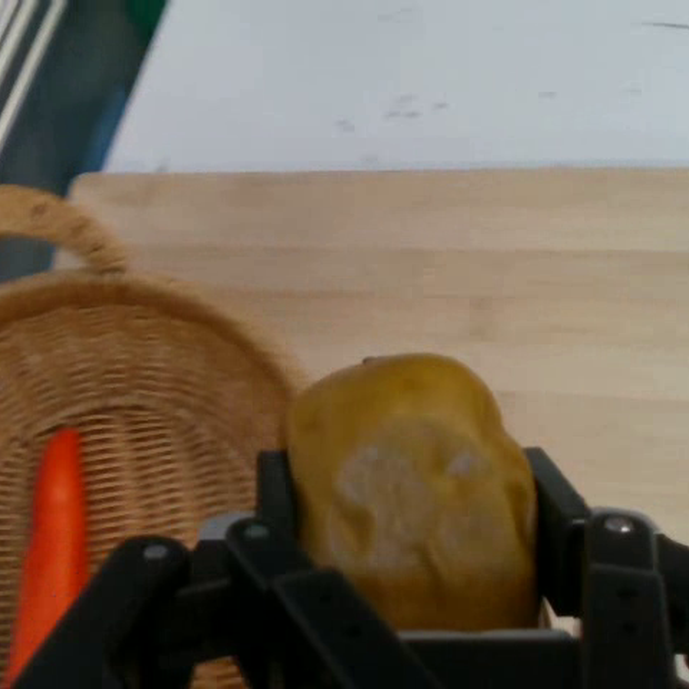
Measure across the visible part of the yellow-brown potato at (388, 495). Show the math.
Real size ≈ 4.2 cm
Edges: (299, 500), (534, 487)
Size in pixels = √((534 − 299)² + (500 − 487)²) = 235 px
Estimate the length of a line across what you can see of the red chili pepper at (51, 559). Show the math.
Real size ≈ 2.8 cm
Edges: (26, 556), (87, 565)
Size in pixels = √((87 − 26)² + (565 − 556)²) = 62 px
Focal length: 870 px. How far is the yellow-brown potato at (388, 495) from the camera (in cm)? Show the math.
Distance = focal length × real size ÷ size in pixels = 870 × 4.2 ÷ 235 = 15.5 cm
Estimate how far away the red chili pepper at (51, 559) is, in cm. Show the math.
Distance = focal length × real size ÷ size in pixels = 870 × 2.8 ÷ 62 = 39.3 cm
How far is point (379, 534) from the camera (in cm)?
14.8
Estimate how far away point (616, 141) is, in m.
0.46
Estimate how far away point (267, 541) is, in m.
0.13
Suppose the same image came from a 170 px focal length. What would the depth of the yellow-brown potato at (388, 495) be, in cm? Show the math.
Distance = focal length × real size ÷ size in pixels = 170 × 4.2 ÷ 235 = 3.0 cm
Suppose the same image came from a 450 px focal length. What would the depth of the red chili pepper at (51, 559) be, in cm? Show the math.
Distance = focal length × real size ÷ size in pixels = 450 × 2.8 ÷ 62 = 20.3 cm
